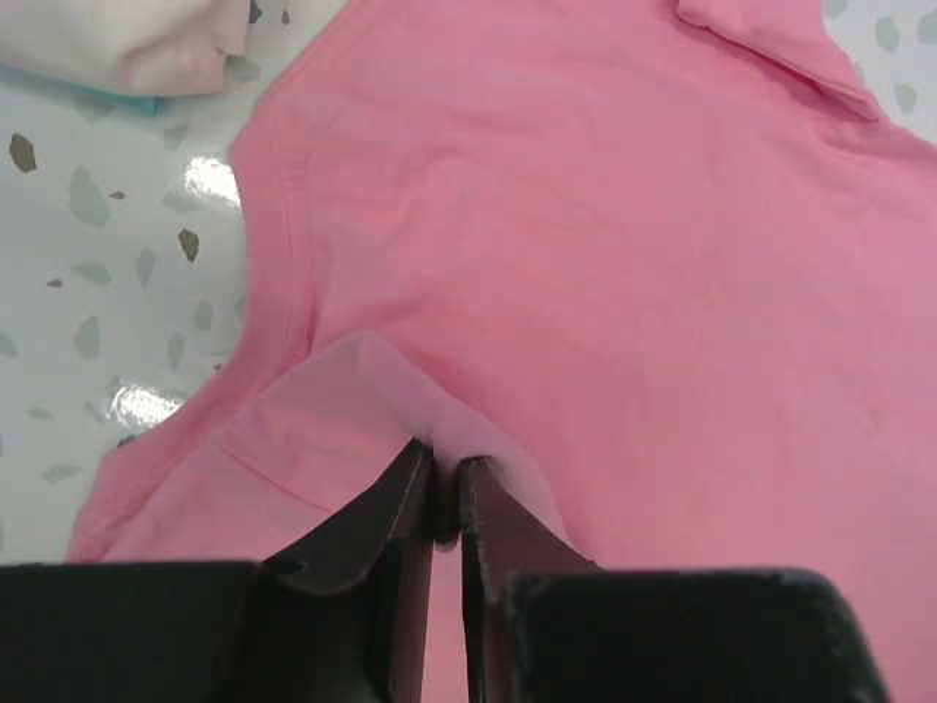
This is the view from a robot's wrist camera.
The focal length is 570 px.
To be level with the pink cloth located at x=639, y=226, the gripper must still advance 0.131 meters.
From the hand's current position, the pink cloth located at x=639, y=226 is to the right.
